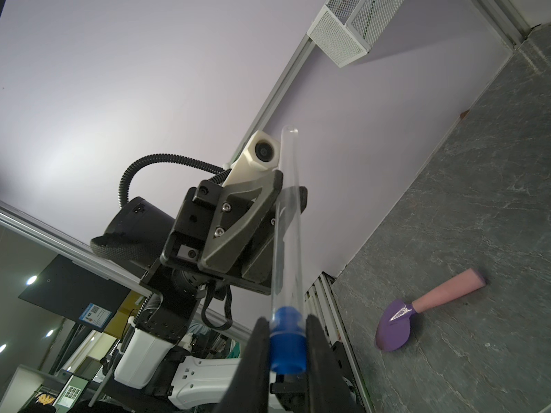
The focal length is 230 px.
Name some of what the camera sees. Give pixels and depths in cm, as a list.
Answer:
- bright blue plug-shaped stopper (288,345): 8.4 cm

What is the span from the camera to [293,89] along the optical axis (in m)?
0.521

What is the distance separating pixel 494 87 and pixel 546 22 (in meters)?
0.137

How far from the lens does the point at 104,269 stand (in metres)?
0.653

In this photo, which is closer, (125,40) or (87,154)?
(125,40)

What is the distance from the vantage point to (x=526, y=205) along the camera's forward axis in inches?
12.40

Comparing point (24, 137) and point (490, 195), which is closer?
point (490, 195)

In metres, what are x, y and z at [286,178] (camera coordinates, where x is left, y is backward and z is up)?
(-0.007, -0.146, 0.016)

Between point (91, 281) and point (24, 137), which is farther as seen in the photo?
point (91, 281)

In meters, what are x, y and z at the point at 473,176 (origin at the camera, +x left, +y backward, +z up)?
(-0.366, -0.413, 0.051)

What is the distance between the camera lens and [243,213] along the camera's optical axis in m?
0.177

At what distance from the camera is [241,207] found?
179 millimetres

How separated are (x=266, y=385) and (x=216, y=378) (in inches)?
15.21

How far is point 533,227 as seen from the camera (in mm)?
297

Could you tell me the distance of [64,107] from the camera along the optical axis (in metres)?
0.534

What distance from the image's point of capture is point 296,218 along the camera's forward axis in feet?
0.415

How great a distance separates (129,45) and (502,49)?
82.4 centimetres

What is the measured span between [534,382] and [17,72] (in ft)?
3.182
